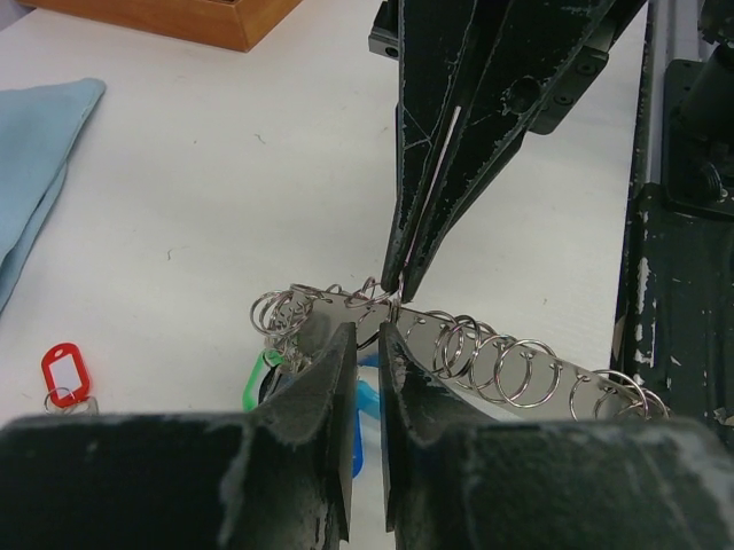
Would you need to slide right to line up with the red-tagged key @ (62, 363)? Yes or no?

no

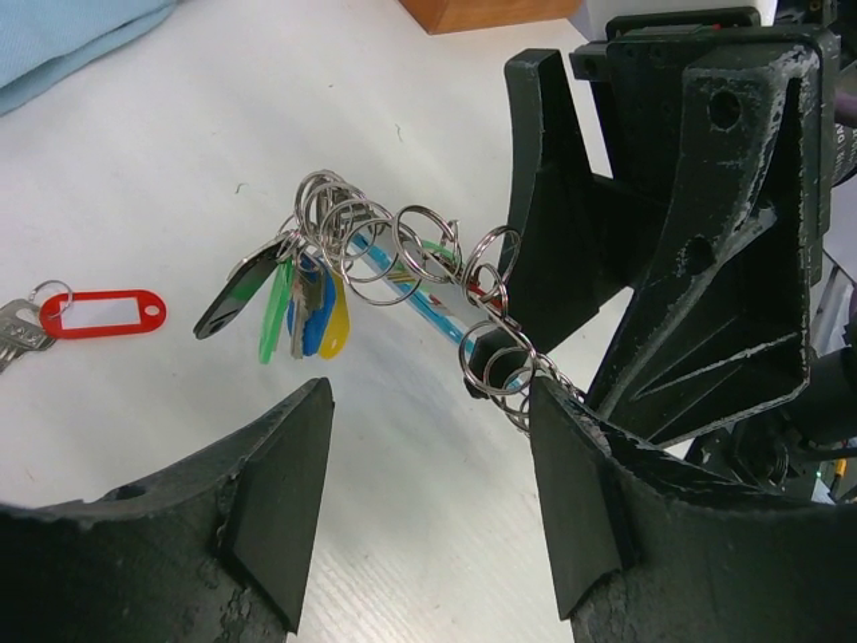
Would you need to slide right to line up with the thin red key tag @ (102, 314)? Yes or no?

no

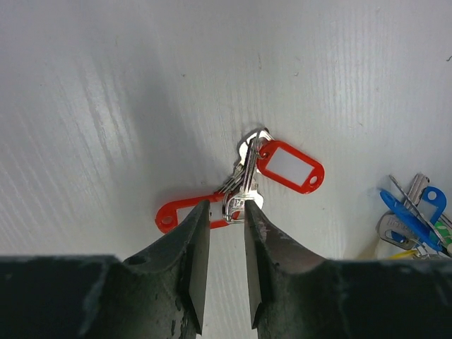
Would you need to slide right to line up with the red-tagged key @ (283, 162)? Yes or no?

yes

